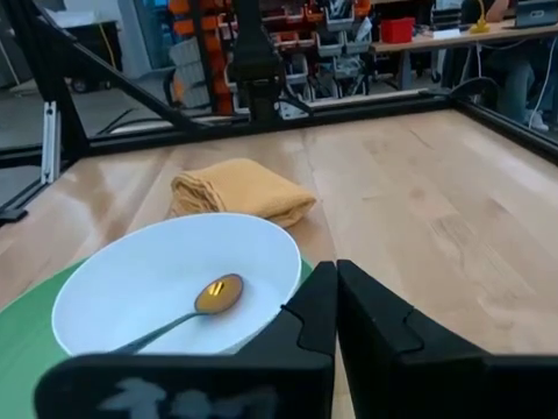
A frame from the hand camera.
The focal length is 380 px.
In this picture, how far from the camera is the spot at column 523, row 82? Approximately 254.8 centimetres.
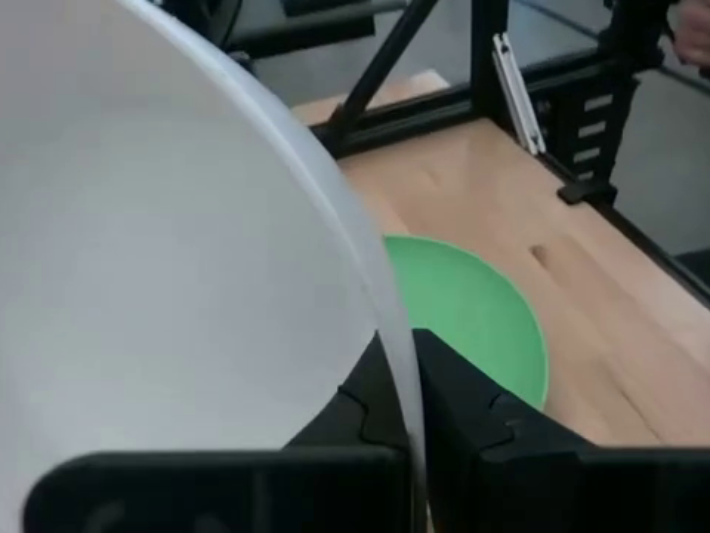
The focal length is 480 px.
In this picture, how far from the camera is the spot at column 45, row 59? Approximately 10.8 centimetres.
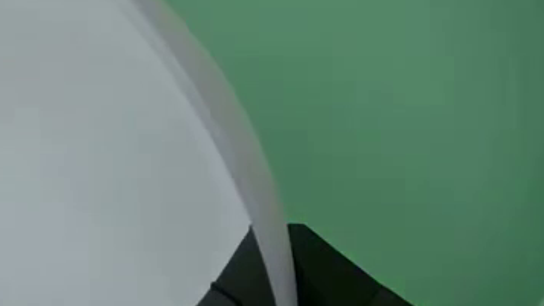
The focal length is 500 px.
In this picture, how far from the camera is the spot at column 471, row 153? Approximately 18.8 centimetres.
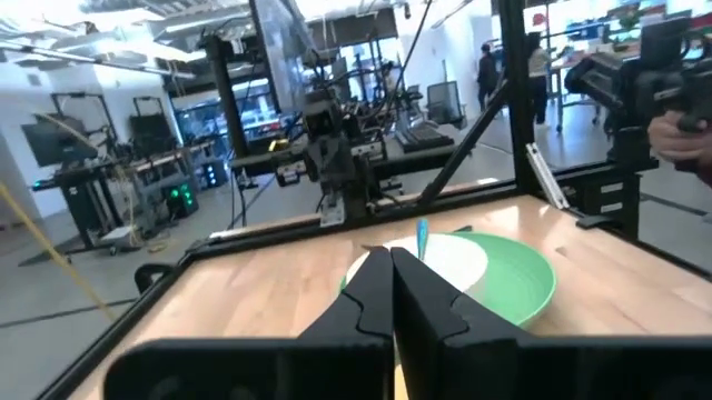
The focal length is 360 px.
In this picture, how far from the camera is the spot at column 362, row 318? Approximately 6.4 centimetres.
